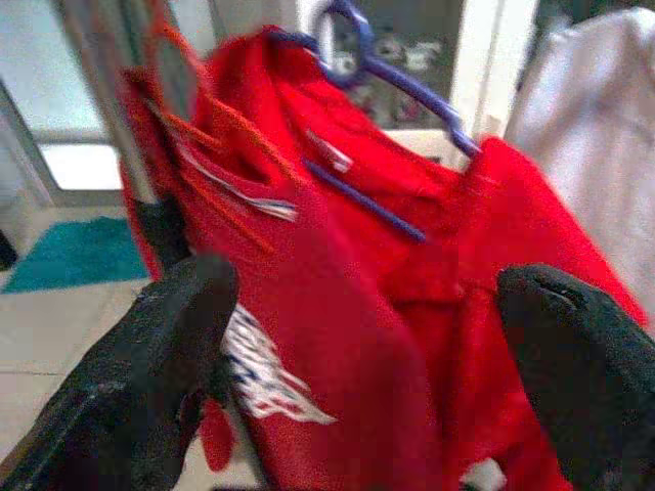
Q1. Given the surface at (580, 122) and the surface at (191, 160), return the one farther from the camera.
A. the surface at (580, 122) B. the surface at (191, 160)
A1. A

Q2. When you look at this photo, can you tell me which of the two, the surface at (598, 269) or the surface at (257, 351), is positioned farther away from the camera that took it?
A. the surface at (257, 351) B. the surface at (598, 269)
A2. A

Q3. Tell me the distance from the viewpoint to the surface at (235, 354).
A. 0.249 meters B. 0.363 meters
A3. B

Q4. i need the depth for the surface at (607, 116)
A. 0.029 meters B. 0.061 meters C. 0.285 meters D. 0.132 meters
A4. C

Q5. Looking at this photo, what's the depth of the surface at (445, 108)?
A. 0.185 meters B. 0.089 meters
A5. A

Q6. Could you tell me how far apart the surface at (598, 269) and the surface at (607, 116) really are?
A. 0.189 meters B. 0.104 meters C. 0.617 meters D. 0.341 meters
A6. A

